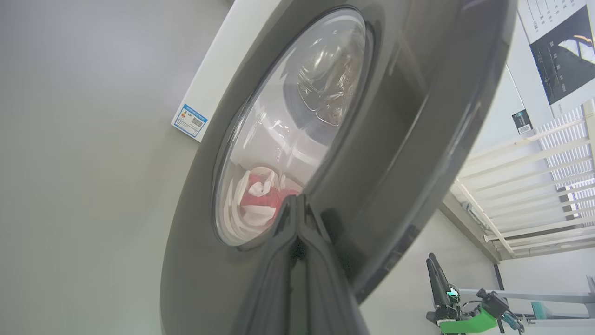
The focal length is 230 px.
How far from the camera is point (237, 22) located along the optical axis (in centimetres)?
41.0

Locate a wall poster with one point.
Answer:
(562, 56)

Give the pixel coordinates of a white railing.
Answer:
(535, 185)

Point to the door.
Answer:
[418, 116]

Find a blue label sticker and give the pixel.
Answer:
(189, 122)
